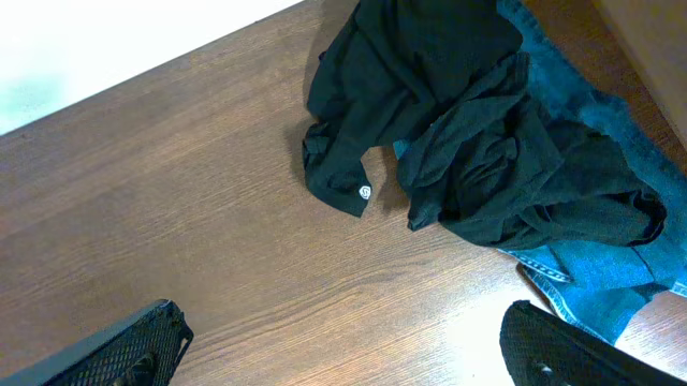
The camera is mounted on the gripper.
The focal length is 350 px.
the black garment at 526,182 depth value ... 35.6 centimeters
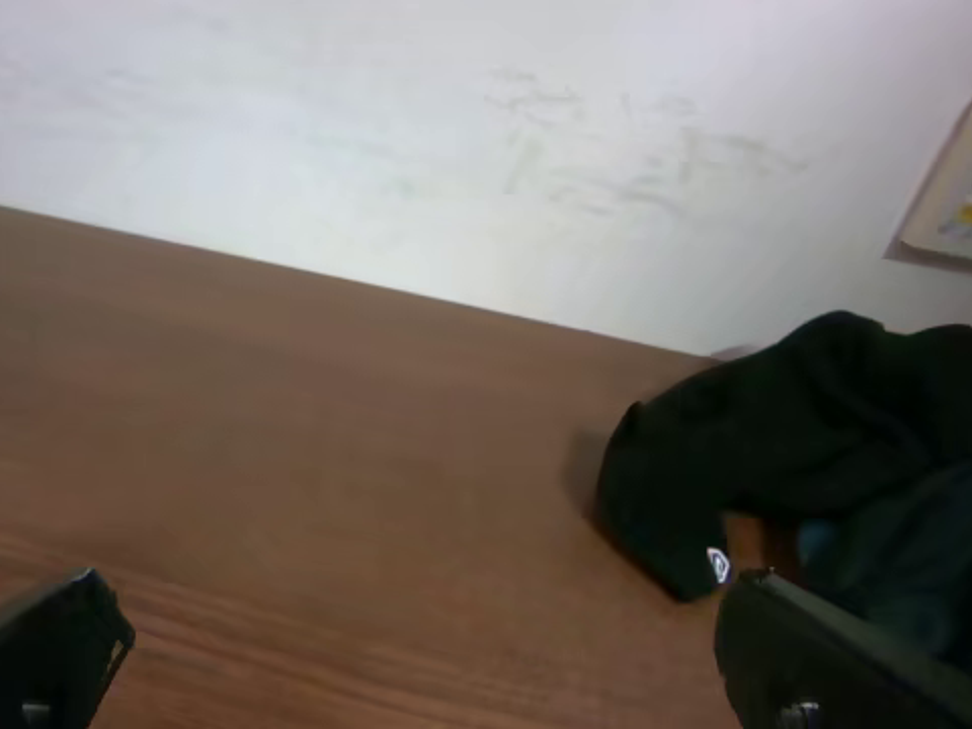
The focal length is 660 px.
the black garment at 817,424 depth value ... 40.8 centimeters
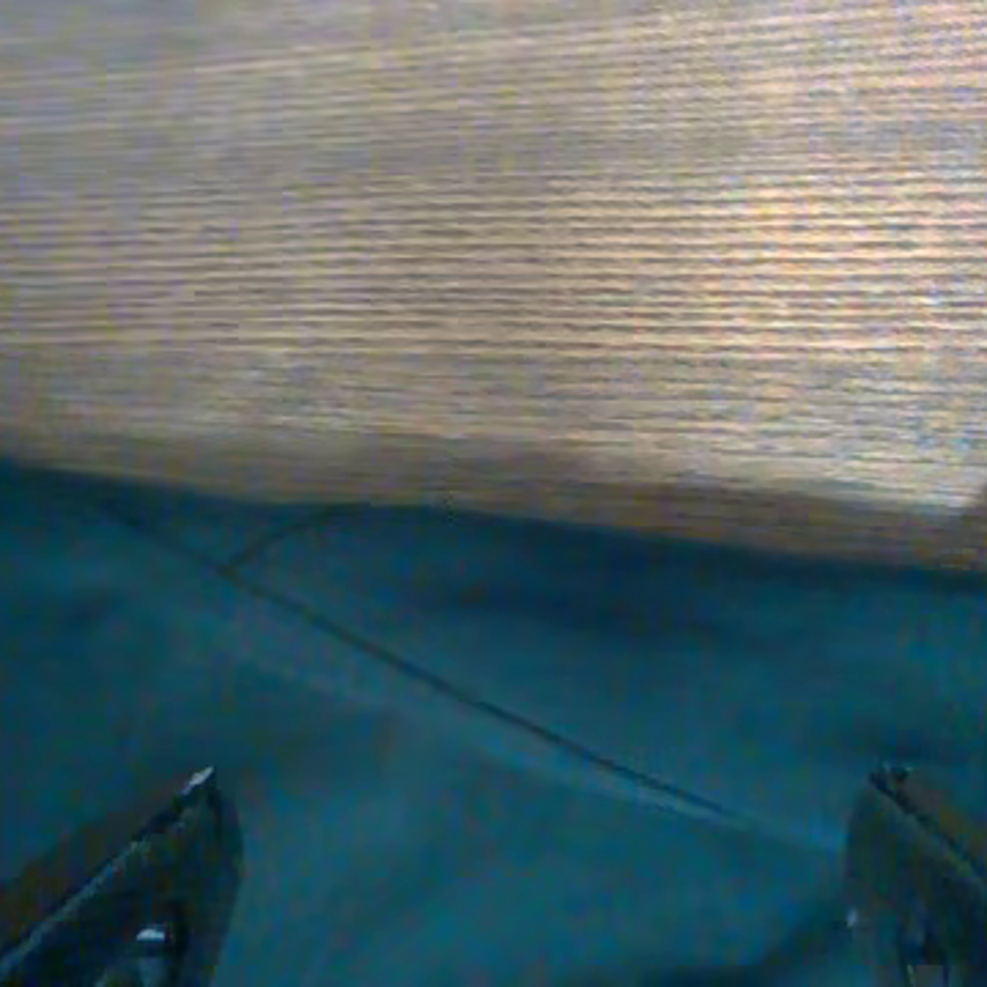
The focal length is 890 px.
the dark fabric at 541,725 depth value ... 16.3 centimeters
